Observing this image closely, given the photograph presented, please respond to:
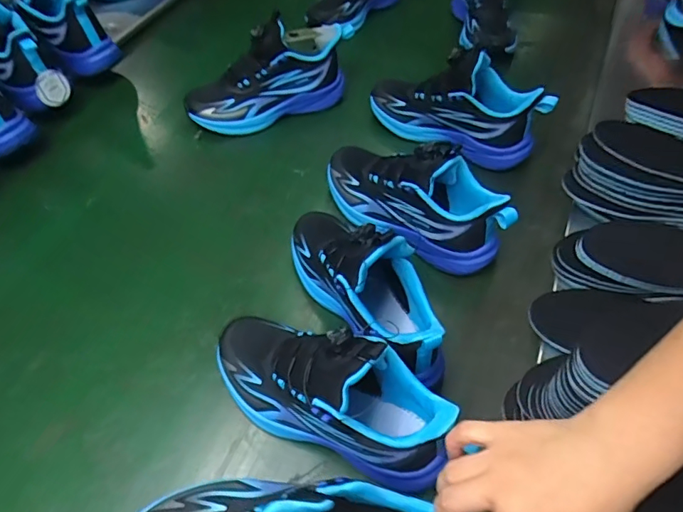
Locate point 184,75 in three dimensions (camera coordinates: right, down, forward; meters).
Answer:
(-0.340, -0.392, 1.062)

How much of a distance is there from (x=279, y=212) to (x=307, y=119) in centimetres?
20.0

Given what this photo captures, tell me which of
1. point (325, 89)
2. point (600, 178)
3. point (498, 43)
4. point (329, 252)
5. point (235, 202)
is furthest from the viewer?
point (498, 43)

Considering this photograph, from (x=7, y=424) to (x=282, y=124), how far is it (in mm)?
515

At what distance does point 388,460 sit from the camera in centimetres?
40.1

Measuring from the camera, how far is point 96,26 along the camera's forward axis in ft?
2.499

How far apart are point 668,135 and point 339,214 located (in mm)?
411

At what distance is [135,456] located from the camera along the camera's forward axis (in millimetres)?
459

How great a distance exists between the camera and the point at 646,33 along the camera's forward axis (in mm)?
939

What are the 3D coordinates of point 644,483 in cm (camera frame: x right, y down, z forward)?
(16.2, 12.2, 26.3)

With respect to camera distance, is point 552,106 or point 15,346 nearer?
point 15,346

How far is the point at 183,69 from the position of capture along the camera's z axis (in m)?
1.048

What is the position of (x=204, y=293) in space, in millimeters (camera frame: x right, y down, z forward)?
(-159, 43, 571)

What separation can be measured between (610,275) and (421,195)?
0.215m

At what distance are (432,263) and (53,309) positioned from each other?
43.1 centimetres

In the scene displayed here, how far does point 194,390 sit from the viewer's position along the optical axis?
49.6 cm

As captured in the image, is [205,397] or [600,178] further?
[600,178]

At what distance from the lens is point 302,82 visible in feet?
2.369

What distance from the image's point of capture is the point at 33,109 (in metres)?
0.734

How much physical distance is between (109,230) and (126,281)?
91mm

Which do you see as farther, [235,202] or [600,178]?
[235,202]

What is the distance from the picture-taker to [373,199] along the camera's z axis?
58.5cm

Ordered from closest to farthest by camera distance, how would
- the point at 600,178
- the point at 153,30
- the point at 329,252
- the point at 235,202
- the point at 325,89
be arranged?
the point at 329,252 < the point at 600,178 < the point at 235,202 < the point at 325,89 < the point at 153,30
